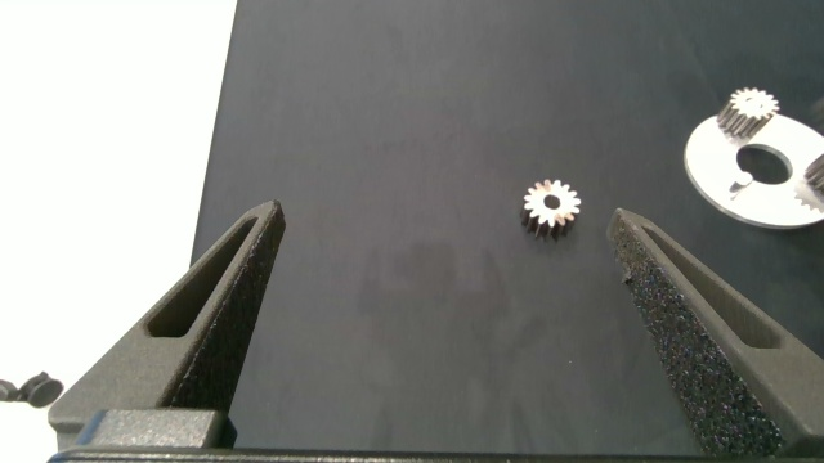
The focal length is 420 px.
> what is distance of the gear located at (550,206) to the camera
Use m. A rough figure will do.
0.40 meters.
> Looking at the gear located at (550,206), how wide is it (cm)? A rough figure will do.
5 centimeters.
